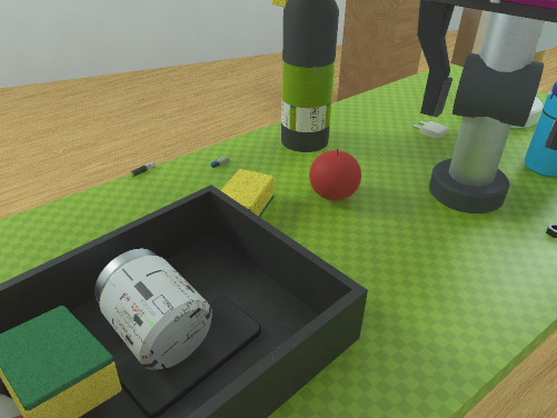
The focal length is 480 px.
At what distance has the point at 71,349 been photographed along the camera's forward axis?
1.332 feet

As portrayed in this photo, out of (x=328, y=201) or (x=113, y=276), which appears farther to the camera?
(x=328, y=201)

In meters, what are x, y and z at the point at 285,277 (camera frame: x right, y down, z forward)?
(0.008, 0.081, 0.569)

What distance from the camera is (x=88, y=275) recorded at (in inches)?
21.33

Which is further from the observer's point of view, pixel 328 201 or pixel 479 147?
pixel 328 201

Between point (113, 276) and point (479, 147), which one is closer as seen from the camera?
point (113, 276)

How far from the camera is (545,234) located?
677mm

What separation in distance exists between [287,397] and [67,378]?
203 millimetres

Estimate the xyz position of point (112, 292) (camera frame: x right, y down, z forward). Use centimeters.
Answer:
(-16.1, 8.2, 45.7)

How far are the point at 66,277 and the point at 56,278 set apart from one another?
1.1 centimetres

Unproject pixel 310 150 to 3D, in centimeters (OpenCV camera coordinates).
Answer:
(5.7, -10.4, 85.3)

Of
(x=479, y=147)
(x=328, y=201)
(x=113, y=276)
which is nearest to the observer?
(x=113, y=276)

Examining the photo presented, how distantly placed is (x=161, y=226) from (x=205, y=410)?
269mm

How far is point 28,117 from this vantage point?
7.690 feet

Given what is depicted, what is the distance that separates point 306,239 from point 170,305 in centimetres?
26.7

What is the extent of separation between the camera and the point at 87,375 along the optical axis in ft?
1.250

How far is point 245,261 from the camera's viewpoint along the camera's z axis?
61.8 centimetres

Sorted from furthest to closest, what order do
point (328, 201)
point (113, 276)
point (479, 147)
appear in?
1. point (328, 201)
2. point (479, 147)
3. point (113, 276)

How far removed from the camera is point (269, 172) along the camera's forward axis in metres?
0.798

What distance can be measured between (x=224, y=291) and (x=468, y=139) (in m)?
0.399

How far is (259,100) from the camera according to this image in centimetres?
252.0

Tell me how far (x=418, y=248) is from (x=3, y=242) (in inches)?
22.37

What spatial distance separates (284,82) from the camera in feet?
2.640
